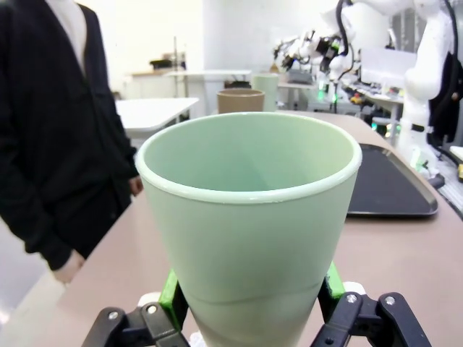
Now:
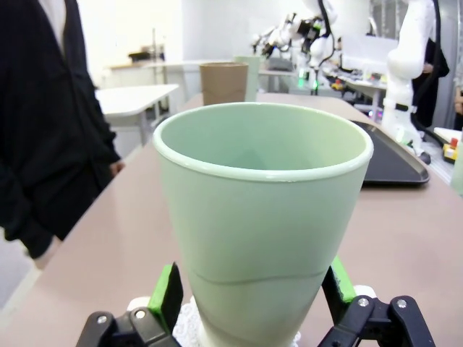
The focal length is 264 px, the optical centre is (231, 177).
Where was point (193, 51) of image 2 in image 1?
[214, 60]
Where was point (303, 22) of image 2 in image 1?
[322, 39]
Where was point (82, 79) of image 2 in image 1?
[103, 97]
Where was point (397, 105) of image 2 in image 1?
[413, 125]
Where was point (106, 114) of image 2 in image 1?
[127, 128]
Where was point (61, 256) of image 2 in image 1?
[84, 279]
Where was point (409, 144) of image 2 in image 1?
[424, 165]
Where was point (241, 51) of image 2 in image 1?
[262, 61]
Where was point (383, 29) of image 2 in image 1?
[403, 40]
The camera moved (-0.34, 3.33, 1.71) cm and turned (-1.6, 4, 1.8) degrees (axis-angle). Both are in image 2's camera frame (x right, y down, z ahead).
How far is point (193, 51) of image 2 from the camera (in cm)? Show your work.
Match in image 1: (214, 60)
Lens distortion: too large to triangulate
Depth by eye ≈ 379.9 cm
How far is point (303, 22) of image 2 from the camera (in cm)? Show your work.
Match in image 1: (322, 39)
Lens distortion: too large to triangulate
Depth by eye ≈ 79.7 cm
